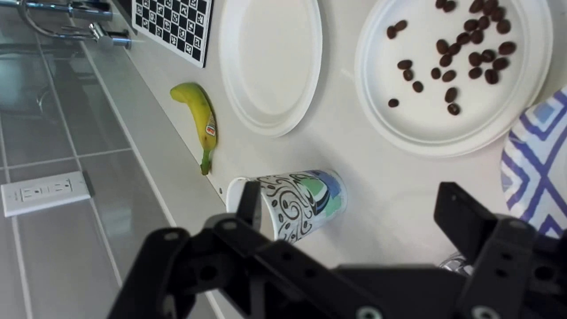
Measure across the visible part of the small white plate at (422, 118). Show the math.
Real size ≈ 14.4 cm
Edge pixels: (356, 78), (545, 78)
Apparent size = 545 − 356 = 189 px
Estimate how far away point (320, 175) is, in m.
0.360
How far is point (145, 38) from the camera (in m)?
0.795
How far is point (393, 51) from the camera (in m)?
0.289
